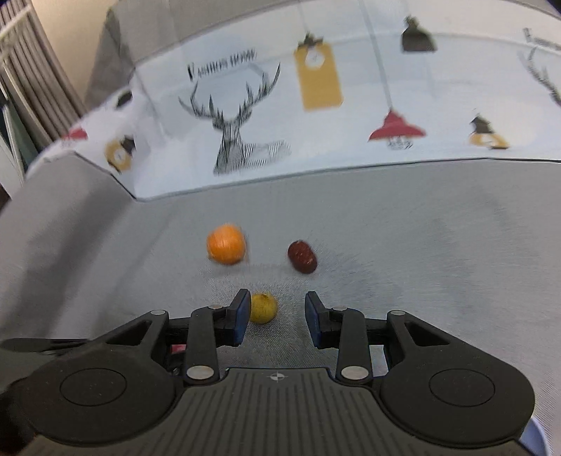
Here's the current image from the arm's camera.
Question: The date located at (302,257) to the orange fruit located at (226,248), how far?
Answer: About 73 millimetres.

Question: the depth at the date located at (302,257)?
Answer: About 230 millimetres.

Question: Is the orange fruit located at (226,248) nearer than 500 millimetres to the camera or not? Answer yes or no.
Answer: Yes.

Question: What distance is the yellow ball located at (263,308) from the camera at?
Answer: About 204 millimetres.

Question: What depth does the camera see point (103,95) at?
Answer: About 523 millimetres.

